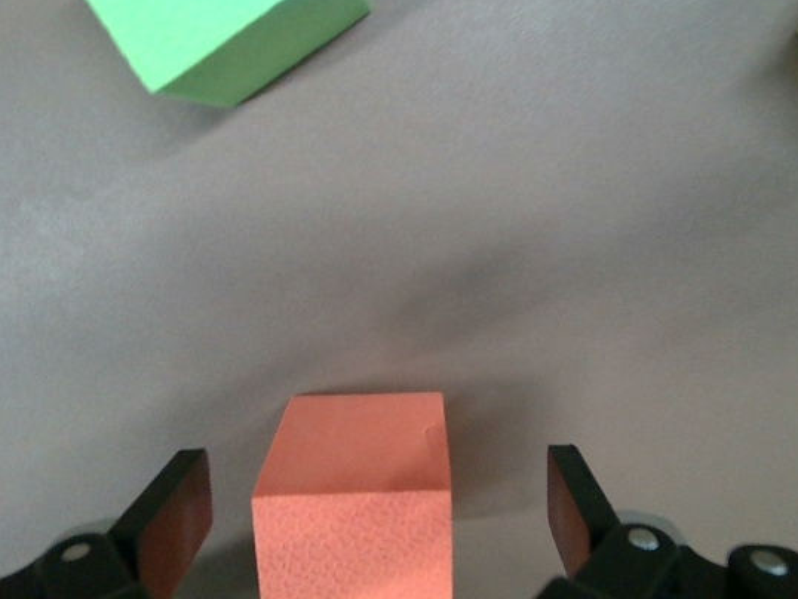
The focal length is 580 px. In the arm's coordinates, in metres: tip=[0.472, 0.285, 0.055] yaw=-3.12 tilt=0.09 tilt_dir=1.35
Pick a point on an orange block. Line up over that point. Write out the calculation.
Orange block: pixel (353, 488)
Spot straight below the gripper: (392, 370)
Error right in the picture: about -0.007 m
Error up in the picture: about -0.008 m
Picture right, in the arm's axes = (cos(yaw), sin(yaw)) = (cos(-3.12), sin(-3.12)) = (-1.000, -0.022)
Picture up, in the arm's axes = (-sin(yaw), cos(yaw)) = (0.022, -1.000)
Move = error right * picture right + error up * picture up = -0.007 * (-1.000, -0.022) + (-0.008) * (0.022, -1.000) = (0.007, 0.008) m
Goal = tip + move = (0.472, 0.285) + (0.007, 0.008) = (0.479, 0.293) m
Length of the move = sqrt(0.007^2 + 0.008^2) = 0.011 m
Lined up before the move (within 0.02 m)? 0.011 < 0.02, so yes
